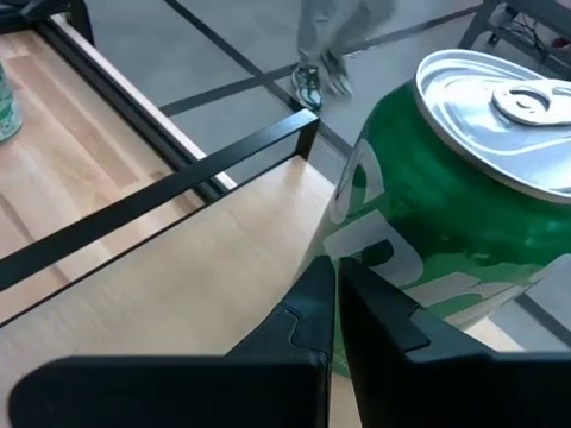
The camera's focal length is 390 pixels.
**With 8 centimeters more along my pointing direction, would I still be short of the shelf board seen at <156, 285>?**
Nope.

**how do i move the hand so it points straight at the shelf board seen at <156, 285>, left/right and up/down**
Left by 7.8 centimeters, then down by 3.6 centimeters.

